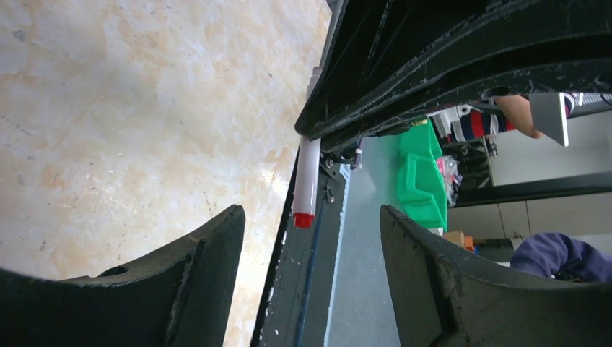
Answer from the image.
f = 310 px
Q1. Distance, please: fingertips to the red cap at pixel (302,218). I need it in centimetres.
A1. The gap is 1.6 centimetres.

